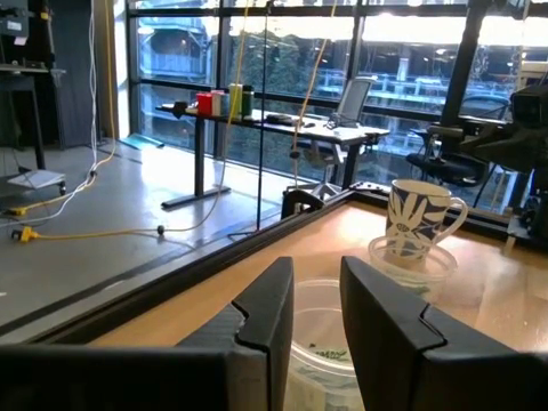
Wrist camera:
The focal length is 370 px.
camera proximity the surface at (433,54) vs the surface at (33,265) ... The surface at (33,265)
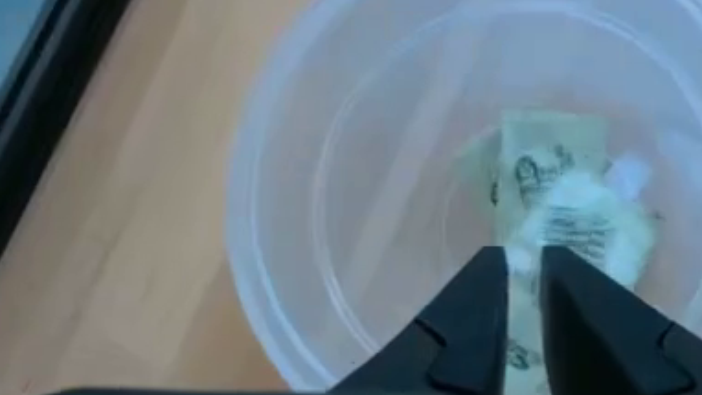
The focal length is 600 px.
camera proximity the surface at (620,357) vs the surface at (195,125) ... The surface at (620,357)
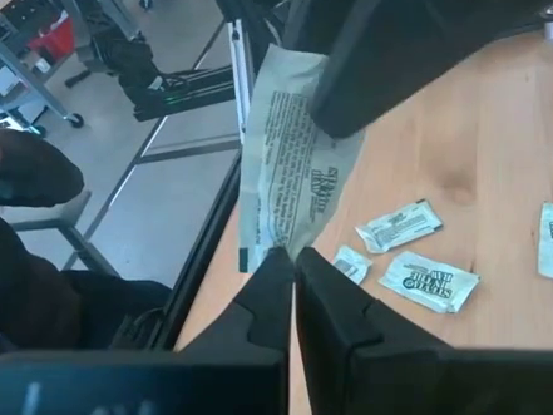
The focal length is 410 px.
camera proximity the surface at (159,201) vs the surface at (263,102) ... The surface at (263,102)
